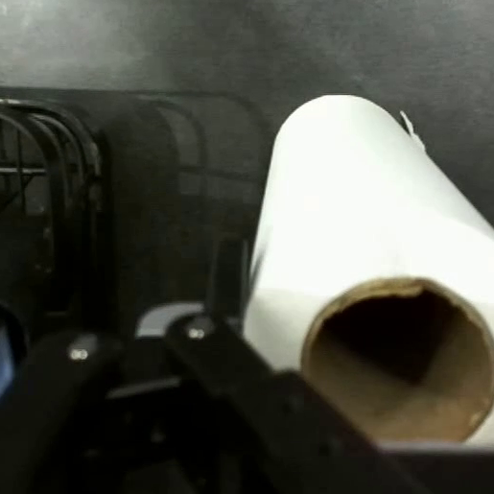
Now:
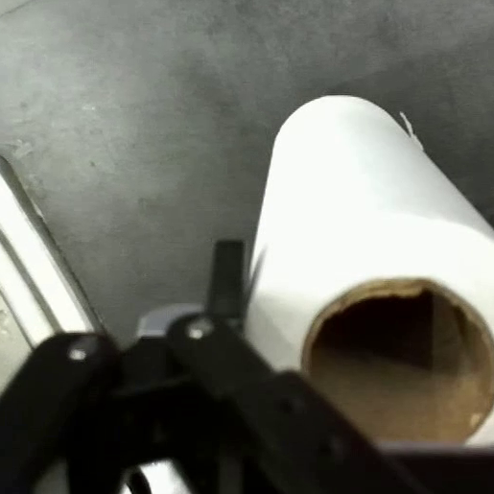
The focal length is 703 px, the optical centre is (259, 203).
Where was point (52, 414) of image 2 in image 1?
on the gripper
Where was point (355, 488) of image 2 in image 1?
on the gripper
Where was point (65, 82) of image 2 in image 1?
out of view
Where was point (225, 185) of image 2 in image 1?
out of view
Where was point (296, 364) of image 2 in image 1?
moved
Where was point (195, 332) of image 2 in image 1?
on the gripper
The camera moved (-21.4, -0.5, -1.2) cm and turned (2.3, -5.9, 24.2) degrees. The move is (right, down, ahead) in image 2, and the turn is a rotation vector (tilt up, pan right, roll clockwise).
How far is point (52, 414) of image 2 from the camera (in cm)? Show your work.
Same point in image 1: it moves with the camera, so can't triangulate
Estimated depth ≈ 9.7 cm
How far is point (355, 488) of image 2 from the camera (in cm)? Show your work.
Same point in image 1: it moves with the camera, so can't triangulate
Estimated depth ≈ 7.8 cm
